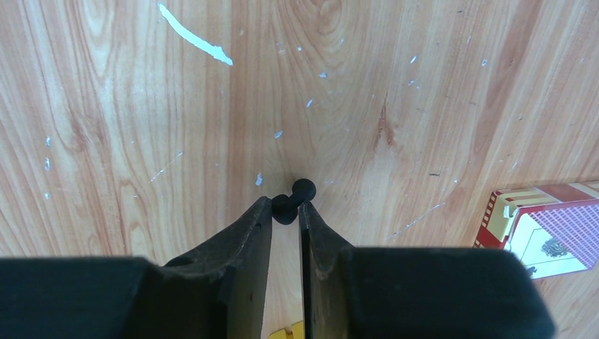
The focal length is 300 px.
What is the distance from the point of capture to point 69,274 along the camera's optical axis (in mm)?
33

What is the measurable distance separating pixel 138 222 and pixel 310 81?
0.365 feet

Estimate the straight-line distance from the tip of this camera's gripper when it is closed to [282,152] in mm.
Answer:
26

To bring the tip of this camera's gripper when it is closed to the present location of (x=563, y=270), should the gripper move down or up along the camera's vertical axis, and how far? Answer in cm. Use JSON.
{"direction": "down", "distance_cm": 5.6}

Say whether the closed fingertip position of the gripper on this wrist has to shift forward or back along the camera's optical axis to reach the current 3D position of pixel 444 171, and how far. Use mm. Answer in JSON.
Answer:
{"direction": "forward", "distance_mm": 30}

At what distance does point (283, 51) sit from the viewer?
0.435 ft

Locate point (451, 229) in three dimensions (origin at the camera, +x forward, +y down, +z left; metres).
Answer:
(0.203, 0.042, -0.105)

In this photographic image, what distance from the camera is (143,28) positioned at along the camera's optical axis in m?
0.12

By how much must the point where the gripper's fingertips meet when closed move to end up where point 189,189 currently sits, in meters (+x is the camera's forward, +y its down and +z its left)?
(0.003, -0.007, 0.048)

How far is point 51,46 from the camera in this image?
0.12 metres

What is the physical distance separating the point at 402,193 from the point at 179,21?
0.14 meters

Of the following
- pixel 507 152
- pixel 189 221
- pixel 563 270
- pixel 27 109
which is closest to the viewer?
pixel 27 109

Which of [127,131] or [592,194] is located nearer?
[127,131]

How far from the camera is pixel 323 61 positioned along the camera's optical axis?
0.14m

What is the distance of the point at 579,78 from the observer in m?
0.17

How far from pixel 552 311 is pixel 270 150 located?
0.31 meters

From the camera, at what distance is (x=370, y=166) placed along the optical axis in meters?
0.17

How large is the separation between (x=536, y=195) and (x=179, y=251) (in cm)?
21.9

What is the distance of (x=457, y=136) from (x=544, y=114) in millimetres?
56

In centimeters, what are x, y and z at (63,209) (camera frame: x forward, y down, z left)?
(14.3, 2.0, 11.1)

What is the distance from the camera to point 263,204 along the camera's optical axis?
137 mm

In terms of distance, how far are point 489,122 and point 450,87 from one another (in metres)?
0.04

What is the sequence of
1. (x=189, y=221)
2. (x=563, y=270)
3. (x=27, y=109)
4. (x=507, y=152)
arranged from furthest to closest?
(x=563, y=270) > (x=507, y=152) > (x=189, y=221) > (x=27, y=109)

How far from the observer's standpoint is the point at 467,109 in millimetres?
164

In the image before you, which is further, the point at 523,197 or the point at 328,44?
the point at 523,197

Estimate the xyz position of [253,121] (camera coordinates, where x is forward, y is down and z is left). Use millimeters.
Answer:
(143, -22, 20)

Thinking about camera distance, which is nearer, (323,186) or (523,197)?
(323,186)
